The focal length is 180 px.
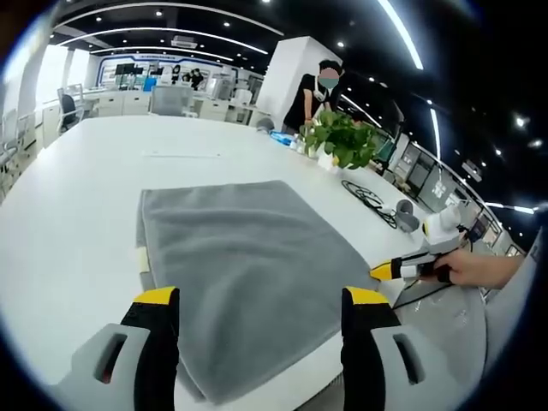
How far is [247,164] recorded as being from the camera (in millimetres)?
556

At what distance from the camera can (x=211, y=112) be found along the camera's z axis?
2525 mm

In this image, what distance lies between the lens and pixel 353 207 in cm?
58.1

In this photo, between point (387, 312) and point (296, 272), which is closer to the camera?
point (387, 312)

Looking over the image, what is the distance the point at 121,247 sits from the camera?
7.28 inches

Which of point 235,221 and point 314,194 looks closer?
point 235,221

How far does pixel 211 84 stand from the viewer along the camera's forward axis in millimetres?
3289

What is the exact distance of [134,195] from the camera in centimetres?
27.4

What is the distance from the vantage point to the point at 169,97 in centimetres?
186.6

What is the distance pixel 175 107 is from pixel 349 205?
253.0 centimetres

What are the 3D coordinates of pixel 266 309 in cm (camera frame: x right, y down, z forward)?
(-0.3, 12.1, 19.7)

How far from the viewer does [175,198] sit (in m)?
0.309

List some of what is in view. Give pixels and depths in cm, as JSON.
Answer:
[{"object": "towel", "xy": [244, 261], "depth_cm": 24.6}, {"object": "person", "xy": [312, 86], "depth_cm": 150.6}, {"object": "small pale tag", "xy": [142, 259], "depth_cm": 19.0}, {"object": "leafy green plant", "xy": [341, 139], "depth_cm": 72.1}]

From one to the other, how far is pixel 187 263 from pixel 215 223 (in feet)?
0.311

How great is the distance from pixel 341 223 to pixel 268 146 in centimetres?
54.1

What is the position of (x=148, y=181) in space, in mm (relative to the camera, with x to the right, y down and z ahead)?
(-256, -60, 322)

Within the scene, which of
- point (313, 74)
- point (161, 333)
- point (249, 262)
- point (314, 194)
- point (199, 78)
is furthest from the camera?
point (199, 78)

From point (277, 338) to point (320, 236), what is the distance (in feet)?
0.788
